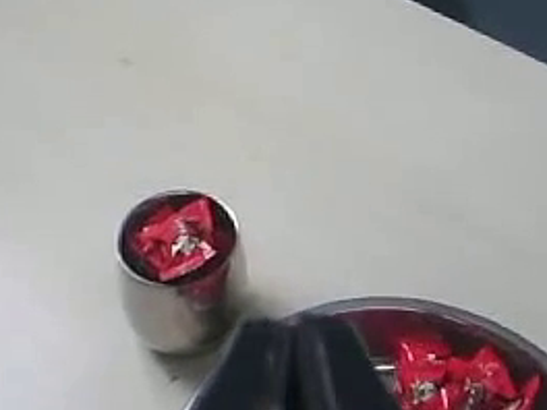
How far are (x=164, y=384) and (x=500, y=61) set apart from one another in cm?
35.3

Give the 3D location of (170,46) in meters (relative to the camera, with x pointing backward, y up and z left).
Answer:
(-0.779, 0.122, 0.079)

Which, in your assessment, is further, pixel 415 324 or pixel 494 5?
pixel 494 5

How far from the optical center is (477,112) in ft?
2.37

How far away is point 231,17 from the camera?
0.80m

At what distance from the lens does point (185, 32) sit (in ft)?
2.59

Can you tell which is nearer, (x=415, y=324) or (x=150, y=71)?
(x=415, y=324)

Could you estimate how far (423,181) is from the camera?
0.68m

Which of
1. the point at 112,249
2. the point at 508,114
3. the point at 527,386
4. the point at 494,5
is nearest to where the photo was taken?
the point at 527,386

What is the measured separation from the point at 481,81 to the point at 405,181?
0.12 meters

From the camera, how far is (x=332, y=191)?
0.68m

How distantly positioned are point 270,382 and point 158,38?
2.325 ft

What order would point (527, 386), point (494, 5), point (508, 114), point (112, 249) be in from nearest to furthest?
1. point (527, 386)
2. point (112, 249)
3. point (508, 114)
4. point (494, 5)

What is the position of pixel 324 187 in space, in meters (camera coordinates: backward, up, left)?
(-0.682, 0.012, -0.034)

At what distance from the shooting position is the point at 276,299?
2.052 feet

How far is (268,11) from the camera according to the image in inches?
31.61

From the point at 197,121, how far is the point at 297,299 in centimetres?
16.9

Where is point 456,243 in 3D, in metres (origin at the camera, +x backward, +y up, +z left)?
(-0.648, -0.024, -0.116)

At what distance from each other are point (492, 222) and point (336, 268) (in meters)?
0.11

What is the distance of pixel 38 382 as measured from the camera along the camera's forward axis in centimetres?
59.6

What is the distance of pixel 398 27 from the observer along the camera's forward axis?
78.5 centimetres

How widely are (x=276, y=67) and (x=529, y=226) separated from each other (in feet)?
0.74
